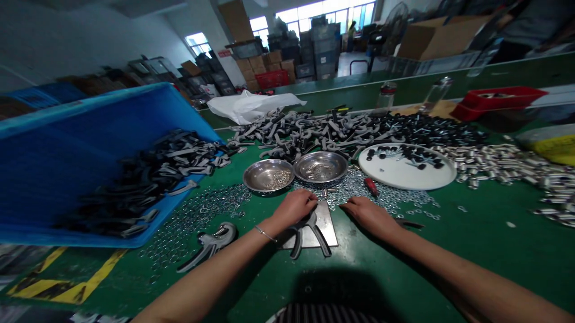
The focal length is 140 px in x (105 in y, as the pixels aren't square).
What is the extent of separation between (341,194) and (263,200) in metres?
0.262

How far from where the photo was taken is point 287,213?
0.287 meters

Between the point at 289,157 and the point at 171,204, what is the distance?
504 millimetres

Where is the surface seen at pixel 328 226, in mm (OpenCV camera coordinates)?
(109, 233, 353)

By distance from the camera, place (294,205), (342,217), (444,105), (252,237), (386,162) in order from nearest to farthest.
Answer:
(252,237) < (294,205) < (342,217) < (386,162) < (444,105)

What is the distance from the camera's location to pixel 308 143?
0.662 meters

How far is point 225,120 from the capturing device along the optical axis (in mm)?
1233

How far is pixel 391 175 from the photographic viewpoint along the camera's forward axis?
1.451 ft

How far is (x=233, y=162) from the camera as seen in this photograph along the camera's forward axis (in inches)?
27.63

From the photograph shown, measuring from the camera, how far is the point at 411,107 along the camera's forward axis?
2.484 feet

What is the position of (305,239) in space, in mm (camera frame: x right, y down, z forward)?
(46, 269, 344)

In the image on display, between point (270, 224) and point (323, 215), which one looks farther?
point (323, 215)

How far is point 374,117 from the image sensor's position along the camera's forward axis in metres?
0.754

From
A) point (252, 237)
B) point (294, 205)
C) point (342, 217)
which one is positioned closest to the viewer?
point (252, 237)

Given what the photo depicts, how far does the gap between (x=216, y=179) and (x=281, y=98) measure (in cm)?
79.6

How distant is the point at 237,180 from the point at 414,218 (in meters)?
0.604

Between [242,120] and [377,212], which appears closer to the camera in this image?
[377,212]

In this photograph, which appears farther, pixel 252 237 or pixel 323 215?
pixel 323 215

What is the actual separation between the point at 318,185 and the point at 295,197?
0.569ft

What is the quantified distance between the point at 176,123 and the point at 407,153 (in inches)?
38.41

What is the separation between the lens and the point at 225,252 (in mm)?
237

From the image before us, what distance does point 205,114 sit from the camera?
1454 millimetres

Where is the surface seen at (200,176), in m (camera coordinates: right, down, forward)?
(-0.392, 0.096, 0.656)
